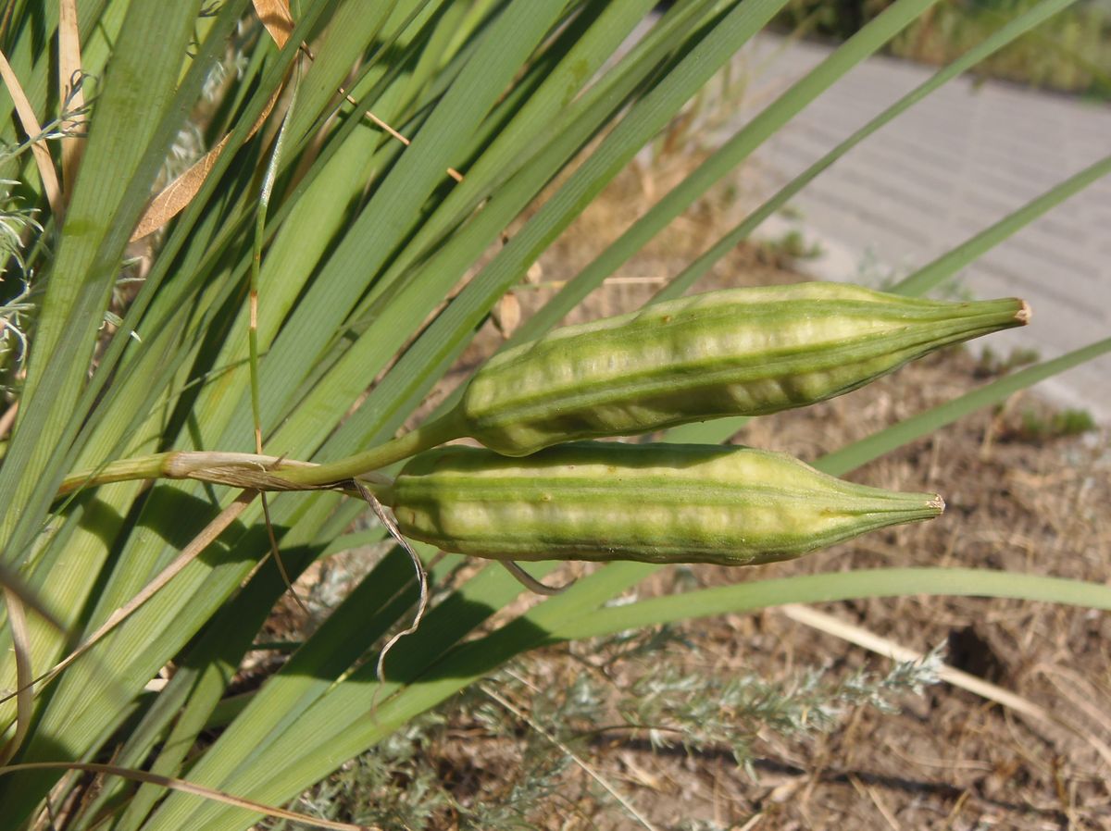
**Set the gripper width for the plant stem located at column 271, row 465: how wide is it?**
0.4 centimetres

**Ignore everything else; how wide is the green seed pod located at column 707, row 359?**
1.3 centimetres

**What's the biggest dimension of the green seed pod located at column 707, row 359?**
6.2 centimetres

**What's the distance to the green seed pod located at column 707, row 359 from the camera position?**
16.7 centimetres

